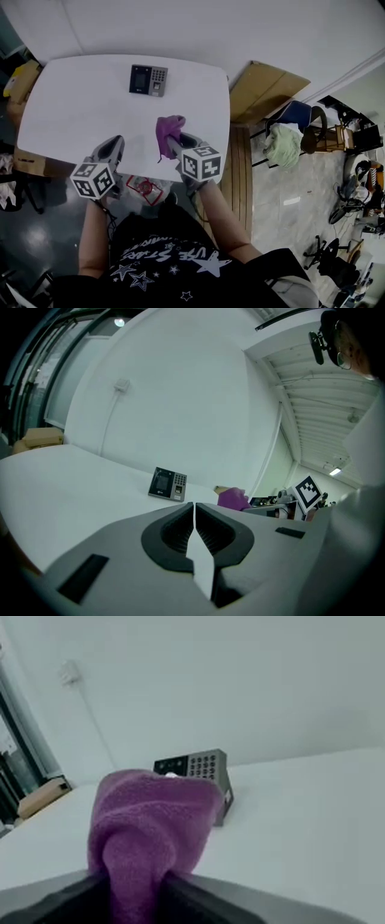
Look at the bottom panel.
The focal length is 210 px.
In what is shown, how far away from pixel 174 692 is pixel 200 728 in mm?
142

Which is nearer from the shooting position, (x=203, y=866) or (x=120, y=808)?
(x=120, y=808)

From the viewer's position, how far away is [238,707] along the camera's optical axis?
62.4cm

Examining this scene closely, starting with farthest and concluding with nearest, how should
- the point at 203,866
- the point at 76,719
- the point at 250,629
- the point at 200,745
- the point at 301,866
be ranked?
the point at 76,719, the point at 200,745, the point at 250,629, the point at 203,866, the point at 301,866

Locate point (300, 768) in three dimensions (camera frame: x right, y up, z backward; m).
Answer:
(0.232, 0.003, -0.455)

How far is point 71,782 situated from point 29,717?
0.982 meters

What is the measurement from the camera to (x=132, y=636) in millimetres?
598

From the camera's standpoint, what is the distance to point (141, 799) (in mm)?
109

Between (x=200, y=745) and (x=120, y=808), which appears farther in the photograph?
(x=200, y=745)

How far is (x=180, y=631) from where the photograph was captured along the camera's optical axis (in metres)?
0.563

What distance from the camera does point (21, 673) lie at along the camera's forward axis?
767mm

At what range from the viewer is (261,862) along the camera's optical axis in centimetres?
27.0

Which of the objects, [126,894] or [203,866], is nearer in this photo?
[126,894]

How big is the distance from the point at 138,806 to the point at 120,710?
718mm

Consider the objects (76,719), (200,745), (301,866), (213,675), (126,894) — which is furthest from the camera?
(76,719)

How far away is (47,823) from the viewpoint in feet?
2.094

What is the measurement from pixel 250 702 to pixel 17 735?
197.5cm

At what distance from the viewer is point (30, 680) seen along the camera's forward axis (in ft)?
2.562

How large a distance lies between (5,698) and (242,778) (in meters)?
2.130

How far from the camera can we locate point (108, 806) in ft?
0.347

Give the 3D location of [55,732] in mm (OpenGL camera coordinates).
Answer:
(-675, 195, -888)

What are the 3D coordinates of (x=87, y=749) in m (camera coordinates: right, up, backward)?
(-0.476, 0.099, -0.874)

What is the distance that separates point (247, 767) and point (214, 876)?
0.333 m
